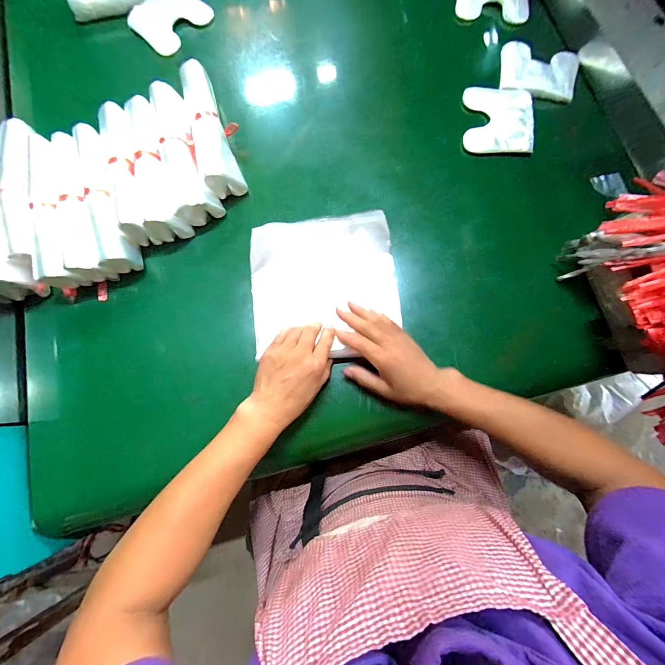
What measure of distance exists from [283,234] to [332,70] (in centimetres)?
33.5

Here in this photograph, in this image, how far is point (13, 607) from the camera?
2.902ft

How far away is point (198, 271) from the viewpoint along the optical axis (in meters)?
0.497

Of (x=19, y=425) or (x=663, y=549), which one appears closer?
(x=663, y=549)

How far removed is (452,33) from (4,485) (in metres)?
0.927

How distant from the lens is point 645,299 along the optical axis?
1.057 feet

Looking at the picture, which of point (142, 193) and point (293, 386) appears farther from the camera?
point (142, 193)

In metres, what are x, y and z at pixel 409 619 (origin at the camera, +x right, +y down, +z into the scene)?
(0.047, 0.177, 0.180)

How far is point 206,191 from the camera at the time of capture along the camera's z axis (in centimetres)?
41.3

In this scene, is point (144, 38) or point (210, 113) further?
point (144, 38)

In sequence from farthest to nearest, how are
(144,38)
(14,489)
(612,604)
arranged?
(144,38)
(14,489)
(612,604)

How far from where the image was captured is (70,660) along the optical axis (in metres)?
0.202

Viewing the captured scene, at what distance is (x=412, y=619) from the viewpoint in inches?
7.06

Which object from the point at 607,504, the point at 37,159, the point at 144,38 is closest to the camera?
the point at 607,504

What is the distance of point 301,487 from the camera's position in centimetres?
49.2

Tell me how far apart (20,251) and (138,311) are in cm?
16.2

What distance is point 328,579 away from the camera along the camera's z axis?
9.08 inches

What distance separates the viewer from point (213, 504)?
0.910 feet

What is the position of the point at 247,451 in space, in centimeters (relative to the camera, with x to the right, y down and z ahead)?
(-8.6, 12.1, 29.7)

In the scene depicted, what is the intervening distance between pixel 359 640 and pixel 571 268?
478 millimetres

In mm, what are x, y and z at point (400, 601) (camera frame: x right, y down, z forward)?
(44, 176, 192)

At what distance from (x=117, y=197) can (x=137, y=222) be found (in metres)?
0.052

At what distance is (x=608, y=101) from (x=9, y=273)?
907 millimetres
